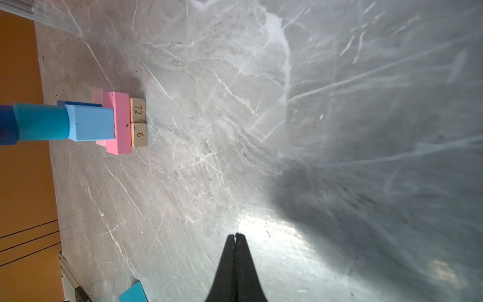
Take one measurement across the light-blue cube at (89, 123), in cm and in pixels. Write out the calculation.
True size ≈ 3.0 cm
Opposite edges: (89, 106), (90, 140)
Apparent size = √((90 − 89)² + (140 − 106)²) = 34 px
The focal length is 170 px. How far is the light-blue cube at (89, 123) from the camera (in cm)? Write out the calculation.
Depth = focal length × true size ÷ apparent size = 170 × 3.0 ÷ 34 = 15.0 cm
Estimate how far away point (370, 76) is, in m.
0.080
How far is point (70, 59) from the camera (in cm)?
33.4
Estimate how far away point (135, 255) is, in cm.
23.7
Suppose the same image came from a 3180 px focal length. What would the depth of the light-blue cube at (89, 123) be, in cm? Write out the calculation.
Depth = focal length × true size ÷ apparent size = 3180 × 3.0 ÷ 34 = 280.6 cm
